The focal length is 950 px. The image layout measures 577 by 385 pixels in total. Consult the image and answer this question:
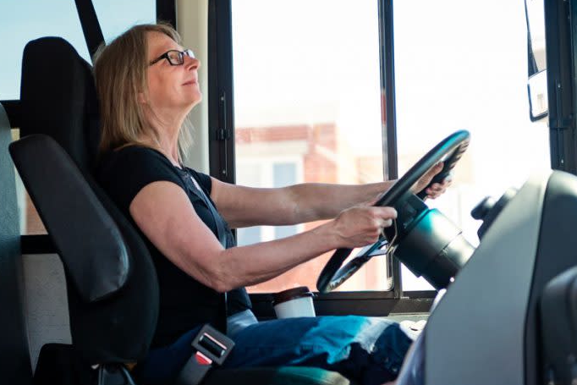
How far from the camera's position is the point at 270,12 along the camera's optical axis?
2.95 metres

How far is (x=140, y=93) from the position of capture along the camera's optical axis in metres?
2.36

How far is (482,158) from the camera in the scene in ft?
9.44

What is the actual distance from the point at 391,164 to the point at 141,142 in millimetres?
859

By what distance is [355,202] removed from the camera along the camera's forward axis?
269 cm

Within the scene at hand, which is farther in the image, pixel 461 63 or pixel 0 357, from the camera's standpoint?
pixel 461 63

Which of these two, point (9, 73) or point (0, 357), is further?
point (9, 73)

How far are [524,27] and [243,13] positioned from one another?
84 centimetres

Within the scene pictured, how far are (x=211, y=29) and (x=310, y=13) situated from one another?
30cm

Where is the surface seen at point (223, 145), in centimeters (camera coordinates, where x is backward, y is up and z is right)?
(-288, 14, -20)

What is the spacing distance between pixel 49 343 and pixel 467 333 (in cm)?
166

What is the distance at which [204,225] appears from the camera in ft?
6.81

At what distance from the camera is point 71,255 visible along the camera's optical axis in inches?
74.3

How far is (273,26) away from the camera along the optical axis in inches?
115

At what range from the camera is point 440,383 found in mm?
1133

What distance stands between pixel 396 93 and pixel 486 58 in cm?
33

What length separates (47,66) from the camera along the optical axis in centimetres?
206

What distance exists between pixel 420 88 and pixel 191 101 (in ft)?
2.68

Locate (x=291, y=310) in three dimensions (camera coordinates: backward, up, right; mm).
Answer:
(-2497, -310, 8)

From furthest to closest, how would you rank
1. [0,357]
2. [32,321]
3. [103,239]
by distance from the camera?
[32,321], [0,357], [103,239]

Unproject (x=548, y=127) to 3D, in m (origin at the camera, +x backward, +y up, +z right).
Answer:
(-2.83, 0.19, 0.76)

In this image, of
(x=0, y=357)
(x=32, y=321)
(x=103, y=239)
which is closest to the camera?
(x=103, y=239)

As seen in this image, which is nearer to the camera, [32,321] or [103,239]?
[103,239]
